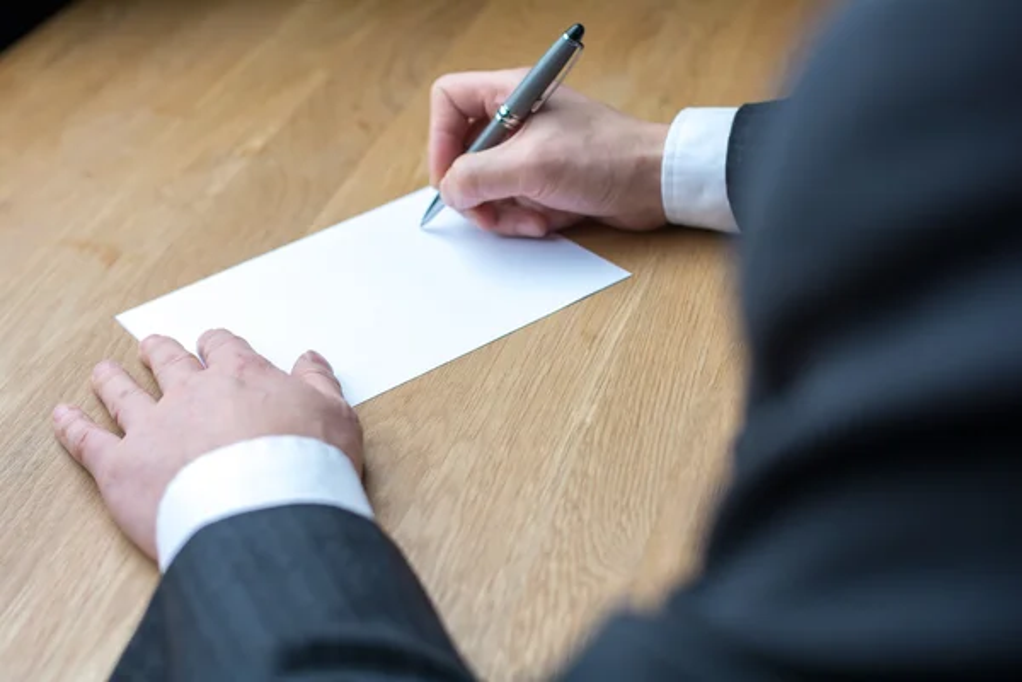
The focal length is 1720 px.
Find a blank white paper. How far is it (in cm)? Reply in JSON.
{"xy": [384, 295], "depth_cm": 84.5}
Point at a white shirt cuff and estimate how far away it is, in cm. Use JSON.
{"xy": [254, 486], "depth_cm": 68.5}
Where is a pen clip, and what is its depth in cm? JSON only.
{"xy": [559, 77], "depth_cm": 90.8}
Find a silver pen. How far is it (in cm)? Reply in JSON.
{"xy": [525, 98], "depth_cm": 89.4}
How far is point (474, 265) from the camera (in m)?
0.868
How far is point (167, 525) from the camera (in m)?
0.695
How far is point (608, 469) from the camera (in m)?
0.742
